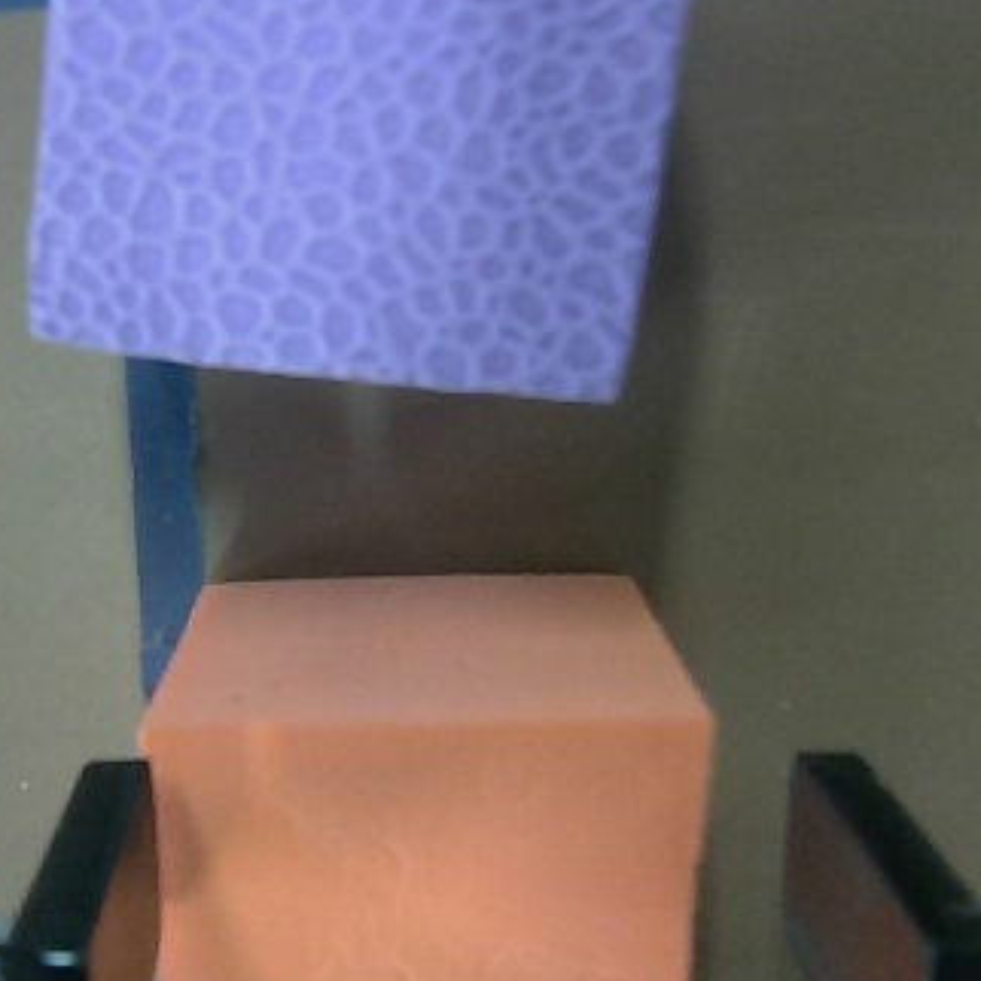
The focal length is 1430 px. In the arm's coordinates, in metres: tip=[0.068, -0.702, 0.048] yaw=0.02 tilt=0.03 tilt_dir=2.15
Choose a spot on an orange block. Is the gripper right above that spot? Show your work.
Orange block: at (431, 784)
Where the gripper would land: (475, 820)
Offset right in the image ≈ -0.005 m
Offset up in the image ≈ 0.007 m
Image right, in the arm's axes = (cos(yaw), sin(yaw)) = (cos(0.02), sin(0.02)) = (1.000, 0.020)
Image up, in the arm's axes = (-sin(yaw), cos(yaw)) = (-0.020, 1.000)
Move = offset right · image right + offset up · image up = -0.005 · (1.000, 0.020) + 0.007 · (-0.020, 1.000) = (-0.005, 0.007) m
Goal = tip + move = (0.068, -0.702) + (-0.005, 0.007) = (0.063, -0.695) m
Distance to move = √((-0.005)² + 0.007²) = 0.009 m
Lined up (within 0.02 m)? 0.009 < 0.02, so yes
